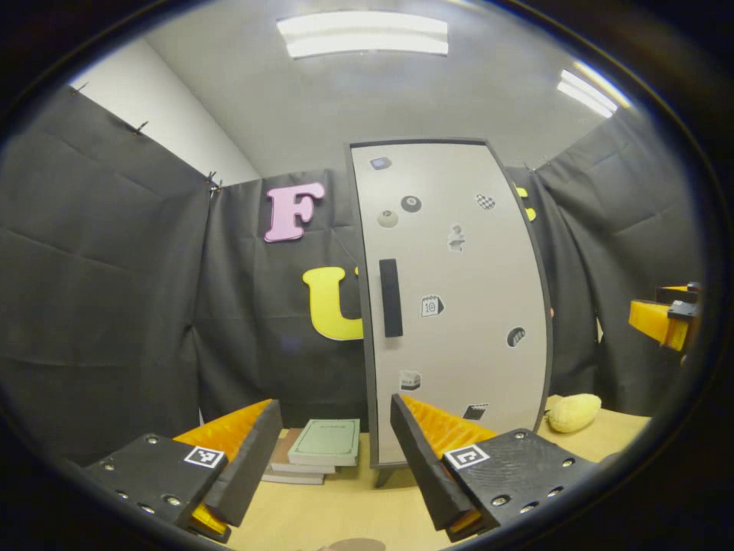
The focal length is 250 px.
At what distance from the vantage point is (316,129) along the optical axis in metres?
2.077

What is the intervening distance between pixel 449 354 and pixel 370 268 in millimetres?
235

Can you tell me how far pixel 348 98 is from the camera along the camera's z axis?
1682 millimetres

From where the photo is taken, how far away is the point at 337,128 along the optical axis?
2.091m

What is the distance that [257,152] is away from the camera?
7.571 ft

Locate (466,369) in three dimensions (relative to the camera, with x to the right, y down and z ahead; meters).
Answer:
(0.188, 0.191, 0.392)

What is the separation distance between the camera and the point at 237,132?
6.201ft

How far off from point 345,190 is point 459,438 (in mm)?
1219

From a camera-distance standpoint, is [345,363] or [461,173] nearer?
[461,173]

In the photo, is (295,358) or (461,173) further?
(295,358)

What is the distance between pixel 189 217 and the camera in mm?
972

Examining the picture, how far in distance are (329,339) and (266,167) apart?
2.732 m

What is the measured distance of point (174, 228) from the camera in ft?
2.819

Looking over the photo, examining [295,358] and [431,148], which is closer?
[431,148]

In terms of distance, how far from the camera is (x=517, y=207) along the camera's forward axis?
1.463 feet

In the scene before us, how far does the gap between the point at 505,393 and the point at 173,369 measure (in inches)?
43.37

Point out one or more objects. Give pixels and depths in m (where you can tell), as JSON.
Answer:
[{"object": "table", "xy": [337, 513]}, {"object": "cabinet", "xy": [456, 298], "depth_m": 0.428}]

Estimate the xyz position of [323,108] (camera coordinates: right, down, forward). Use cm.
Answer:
(-34.2, -181.5, 179.0)
